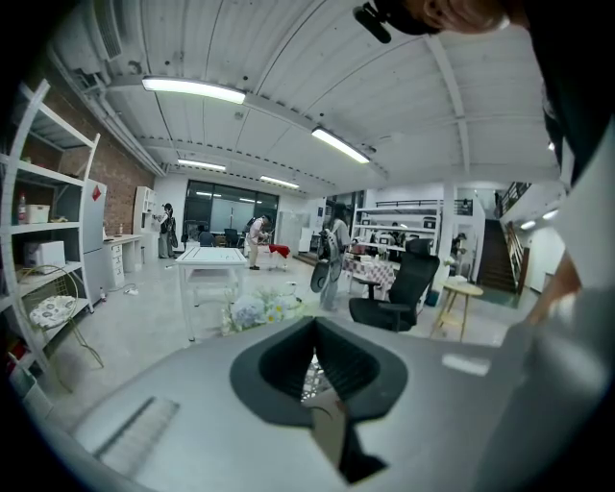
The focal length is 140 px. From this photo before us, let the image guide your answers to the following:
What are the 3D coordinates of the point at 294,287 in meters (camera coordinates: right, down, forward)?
(-0.307, 0.827, 2.701)

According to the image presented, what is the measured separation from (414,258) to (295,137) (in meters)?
2.786

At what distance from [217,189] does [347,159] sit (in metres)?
4.027

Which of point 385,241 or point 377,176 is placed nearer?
point 385,241

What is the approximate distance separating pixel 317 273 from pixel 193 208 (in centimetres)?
458.9

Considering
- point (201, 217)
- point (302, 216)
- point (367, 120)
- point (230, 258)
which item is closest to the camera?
point (230, 258)

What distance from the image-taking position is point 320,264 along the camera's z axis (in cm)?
195.0

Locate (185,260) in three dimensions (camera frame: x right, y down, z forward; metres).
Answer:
(-0.997, 0.129, 0.944)

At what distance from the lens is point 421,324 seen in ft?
5.446

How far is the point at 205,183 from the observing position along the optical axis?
386.4 cm

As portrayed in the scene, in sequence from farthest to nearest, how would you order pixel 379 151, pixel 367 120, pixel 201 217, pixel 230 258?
pixel 201 217 > pixel 379 151 > pixel 367 120 > pixel 230 258

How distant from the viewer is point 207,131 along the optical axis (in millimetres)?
2001

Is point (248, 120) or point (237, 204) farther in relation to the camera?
point (237, 204)

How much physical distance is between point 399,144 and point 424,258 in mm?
2242

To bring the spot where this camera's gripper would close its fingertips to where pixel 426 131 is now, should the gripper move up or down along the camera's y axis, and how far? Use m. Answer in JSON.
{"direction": "up", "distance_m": 1.805}

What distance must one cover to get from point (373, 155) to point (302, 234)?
12.477ft

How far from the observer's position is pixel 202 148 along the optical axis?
247.8 centimetres

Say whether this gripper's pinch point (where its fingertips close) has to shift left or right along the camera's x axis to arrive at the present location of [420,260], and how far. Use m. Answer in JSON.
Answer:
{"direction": "right", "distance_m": 0.973}

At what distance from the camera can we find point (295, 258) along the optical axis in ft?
17.825

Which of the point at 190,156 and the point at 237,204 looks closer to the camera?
the point at 190,156

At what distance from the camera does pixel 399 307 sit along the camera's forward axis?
2.809ft

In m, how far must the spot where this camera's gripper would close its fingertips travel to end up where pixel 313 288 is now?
1.951

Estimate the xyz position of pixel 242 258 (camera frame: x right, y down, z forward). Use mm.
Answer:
(-668, 130, 1342)

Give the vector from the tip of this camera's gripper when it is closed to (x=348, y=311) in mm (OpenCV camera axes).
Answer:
(555, 946, 1893)

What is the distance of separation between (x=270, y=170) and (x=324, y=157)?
4.910ft

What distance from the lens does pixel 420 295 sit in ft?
3.142

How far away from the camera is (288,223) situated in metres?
5.357
